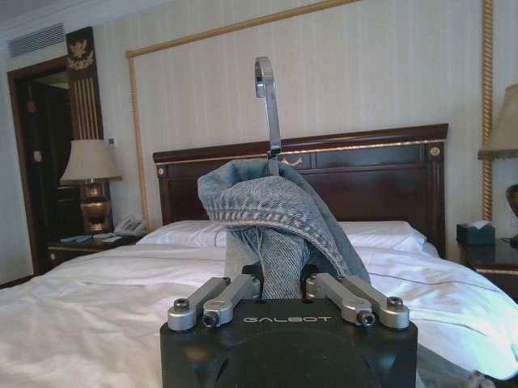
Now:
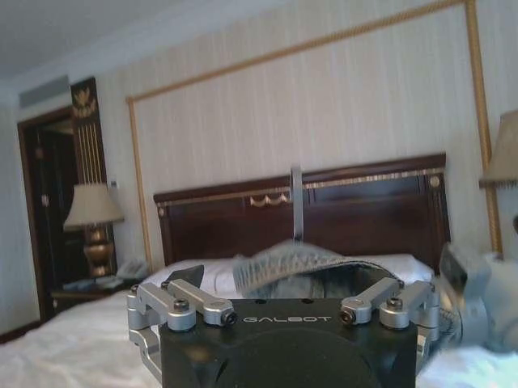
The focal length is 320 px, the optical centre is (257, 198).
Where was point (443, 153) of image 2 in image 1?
[446, 124]
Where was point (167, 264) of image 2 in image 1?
[165, 224]
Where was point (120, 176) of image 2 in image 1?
[118, 134]
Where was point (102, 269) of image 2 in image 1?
[99, 226]
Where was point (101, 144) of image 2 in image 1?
[99, 99]
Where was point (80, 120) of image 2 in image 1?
[76, 73]
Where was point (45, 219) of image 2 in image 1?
[38, 175]
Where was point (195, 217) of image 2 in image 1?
[195, 177]
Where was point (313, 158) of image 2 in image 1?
[317, 123]
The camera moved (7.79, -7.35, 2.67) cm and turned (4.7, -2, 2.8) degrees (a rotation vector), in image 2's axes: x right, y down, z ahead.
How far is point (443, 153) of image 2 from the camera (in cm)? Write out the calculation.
In image 1: (446, 124)
Lens distortion: small
Corrected for the turn = (446, 124) rotated by (-4.7, 2, -2.8) degrees = (455, 141)
Shift in x = 455 - 443 = 12 px
Pixels from centre = 455 - 257 = 198 px
Depth = (focal length * move right - pixels from centre * move ahead) / shift = (320 * 7.79 - 198 * 2.67) / 12 = (2492.8 - 528.66) / 12 = 1964.14 / 12 = 163.7 cm
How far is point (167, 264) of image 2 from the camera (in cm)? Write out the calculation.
In image 1: (165, 224)
Lens distortion: small
Corrected for the turn = (165, 224) rotated by (-4.7, 2, -2.8) degrees = (178, 255)
Shift in x = 178 - 167 = 11 px
Pixels from centre = 178 - 257 = -79 px
Depth = (focal length * move right - pixels from centre * move ahead) / shift = (320 * 7.79 - (-79) * 2.67) / 11 = (2492.8 - (-210.93)) / 11 = 2703.73 / 11 = 245.8 cm
